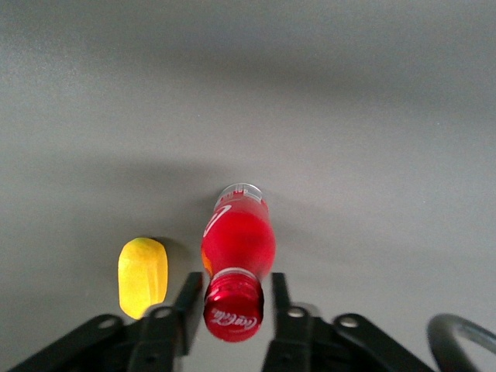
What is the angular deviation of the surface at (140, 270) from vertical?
79 deg
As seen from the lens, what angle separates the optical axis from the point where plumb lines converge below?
11 deg
